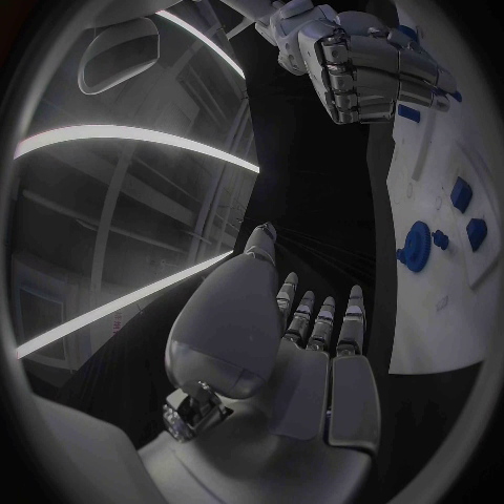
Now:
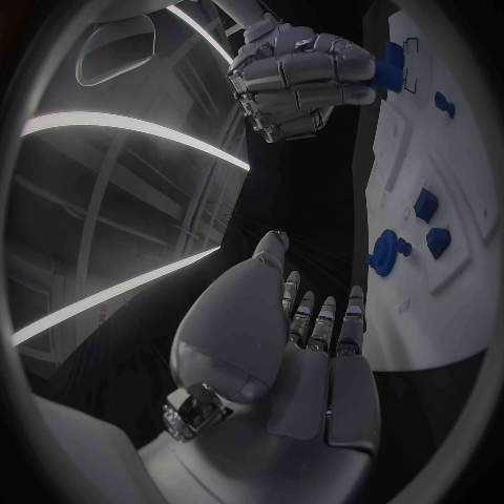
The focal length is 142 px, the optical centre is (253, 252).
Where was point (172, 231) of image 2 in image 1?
[185, 237]
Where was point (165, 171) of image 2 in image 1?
[175, 179]
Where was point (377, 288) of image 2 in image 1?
[409, 285]
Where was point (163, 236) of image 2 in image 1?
[176, 243]
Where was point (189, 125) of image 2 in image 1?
[197, 131]
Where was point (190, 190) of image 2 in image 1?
[201, 196]
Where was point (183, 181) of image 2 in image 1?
[193, 187]
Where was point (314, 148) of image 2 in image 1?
[325, 144]
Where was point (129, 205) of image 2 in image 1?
[141, 214]
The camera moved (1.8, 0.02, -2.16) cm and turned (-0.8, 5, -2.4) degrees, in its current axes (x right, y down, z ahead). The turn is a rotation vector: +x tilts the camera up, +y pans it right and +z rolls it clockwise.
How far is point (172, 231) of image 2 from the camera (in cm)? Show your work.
Match in image 1: (185, 237)
Lens distortion: too large to triangulate
Depth by eye ≈ 205.7 cm
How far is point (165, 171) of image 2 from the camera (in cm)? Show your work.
Match in image 1: (175, 179)
Lens distortion: too large to triangulate
Depth by eye ≈ 178.5 cm
